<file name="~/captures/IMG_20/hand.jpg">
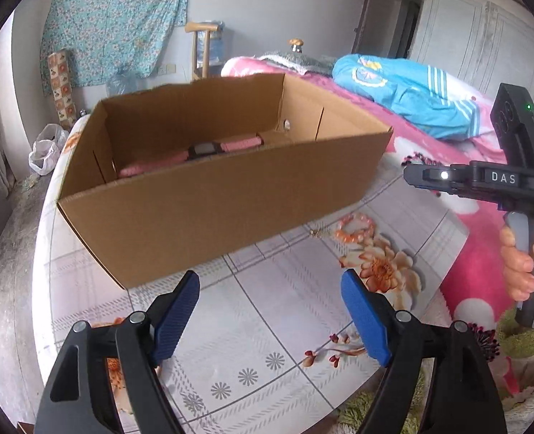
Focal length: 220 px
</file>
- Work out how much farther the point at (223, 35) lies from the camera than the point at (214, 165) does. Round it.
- Measured from the camera, the point at (223, 35) sits behind the point at (214, 165) by 1.42 metres.
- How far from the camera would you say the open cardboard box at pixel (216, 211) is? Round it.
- Relative to the camera, the open cardboard box at pixel (216, 211) sits at a depth of 0.15 metres.
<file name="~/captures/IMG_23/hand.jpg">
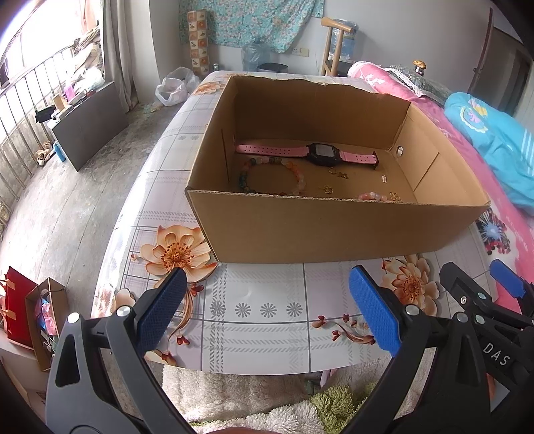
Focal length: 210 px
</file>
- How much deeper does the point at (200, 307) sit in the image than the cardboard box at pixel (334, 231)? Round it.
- How much farther the point at (200, 307) is than the cardboard box at pixel (334, 231) from the camera: 0.03 metres.
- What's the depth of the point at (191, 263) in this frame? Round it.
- Seen from the camera, the point at (191, 263) lies at a depth of 0.20 metres.
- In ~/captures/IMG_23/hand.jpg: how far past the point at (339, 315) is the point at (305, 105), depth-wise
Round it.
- Measured from the camera, the point at (305, 105) sits behind the point at (339, 315) by 0.10 metres.
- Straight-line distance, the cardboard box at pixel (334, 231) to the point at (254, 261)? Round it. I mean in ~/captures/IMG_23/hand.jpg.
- The direct distance between the cardboard box at pixel (334, 231) and the point at (254, 261) works out to 0.09 metres.
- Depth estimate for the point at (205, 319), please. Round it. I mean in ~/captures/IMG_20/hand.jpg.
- The photo places the point at (205, 319) at a depth of 0.16 metres.
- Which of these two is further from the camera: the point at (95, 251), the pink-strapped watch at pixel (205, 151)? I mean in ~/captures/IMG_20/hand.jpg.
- From the camera's viewpoint, the farther of the point at (95, 251) and the pink-strapped watch at pixel (205, 151) is the pink-strapped watch at pixel (205, 151).
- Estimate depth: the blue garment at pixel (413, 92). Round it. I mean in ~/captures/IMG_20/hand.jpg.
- Measured from the camera, the blue garment at pixel (413, 92) is 0.51 metres away.
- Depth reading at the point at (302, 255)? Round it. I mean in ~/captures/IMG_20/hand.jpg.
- From where the picture was taken, the point at (302, 255) is about 0.22 metres away.
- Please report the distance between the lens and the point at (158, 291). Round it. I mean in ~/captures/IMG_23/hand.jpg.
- The range from the camera to the point at (158, 291) is 0.08 metres.
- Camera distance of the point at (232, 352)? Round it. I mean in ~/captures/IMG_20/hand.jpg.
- The point at (232, 352) sits 0.15 metres from the camera.
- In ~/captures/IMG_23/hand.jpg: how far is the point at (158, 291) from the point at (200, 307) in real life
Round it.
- The 3D distance between the point at (200, 307) and the point at (158, 291) comes to 0.11 metres.
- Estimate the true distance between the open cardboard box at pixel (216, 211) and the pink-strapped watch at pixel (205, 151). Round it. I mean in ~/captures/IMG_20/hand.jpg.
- A straight line from the open cardboard box at pixel (216, 211) to the pink-strapped watch at pixel (205, 151) would be 0.17 metres long.
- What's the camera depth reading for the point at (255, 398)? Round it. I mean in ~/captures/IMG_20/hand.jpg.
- The camera depth at the point at (255, 398) is 0.12 metres.
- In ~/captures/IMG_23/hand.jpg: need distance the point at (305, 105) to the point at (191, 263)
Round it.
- The point at (191, 263) lies at a distance from the point at (305, 105) of about 0.27 metres.
